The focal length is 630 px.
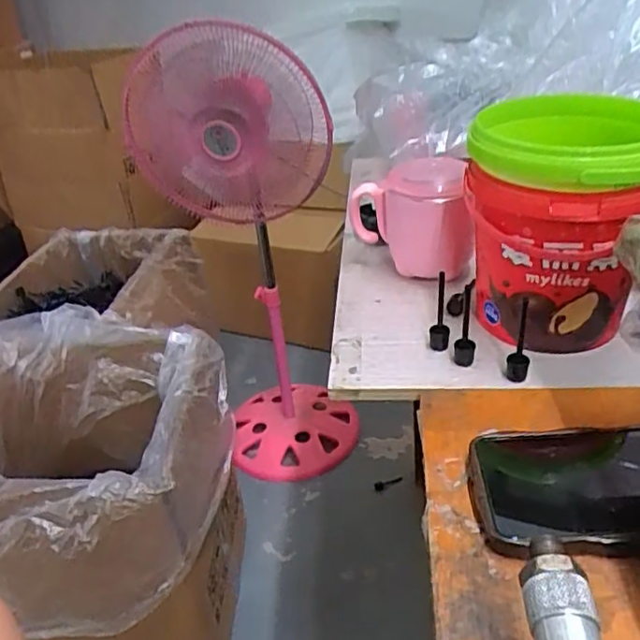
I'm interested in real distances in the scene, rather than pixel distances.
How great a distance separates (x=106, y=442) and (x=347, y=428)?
54.3 cm

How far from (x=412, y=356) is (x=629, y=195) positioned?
18.2cm

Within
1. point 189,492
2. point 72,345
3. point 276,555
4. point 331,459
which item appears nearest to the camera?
point 189,492

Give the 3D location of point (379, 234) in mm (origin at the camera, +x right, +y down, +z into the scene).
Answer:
(55, -80, 587)

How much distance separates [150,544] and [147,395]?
11.62 inches

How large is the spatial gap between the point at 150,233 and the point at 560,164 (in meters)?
1.133

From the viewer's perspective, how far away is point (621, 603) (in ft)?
0.953

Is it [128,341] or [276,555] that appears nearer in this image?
[128,341]

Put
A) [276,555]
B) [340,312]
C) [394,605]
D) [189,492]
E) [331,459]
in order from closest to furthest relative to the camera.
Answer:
[340,312]
[189,492]
[394,605]
[276,555]
[331,459]

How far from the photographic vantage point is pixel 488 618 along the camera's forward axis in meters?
0.292

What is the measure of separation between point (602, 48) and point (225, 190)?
701mm

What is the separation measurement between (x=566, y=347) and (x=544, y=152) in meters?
0.150

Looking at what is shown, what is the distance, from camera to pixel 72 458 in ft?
3.416

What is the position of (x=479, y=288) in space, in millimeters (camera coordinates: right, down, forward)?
(123, -24, 486)

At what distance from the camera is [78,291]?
135.6cm

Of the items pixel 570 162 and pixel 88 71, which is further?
pixel 88 71

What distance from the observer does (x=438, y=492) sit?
1.164ft

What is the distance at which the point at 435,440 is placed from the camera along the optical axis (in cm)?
39.2

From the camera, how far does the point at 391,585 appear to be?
3.564 feet

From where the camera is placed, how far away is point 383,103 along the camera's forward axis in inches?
25.08

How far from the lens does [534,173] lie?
0.383m

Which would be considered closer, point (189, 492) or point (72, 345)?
point (189, 492)

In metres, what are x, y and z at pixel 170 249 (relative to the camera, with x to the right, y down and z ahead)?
(-0.306, -0.145, 1.292)
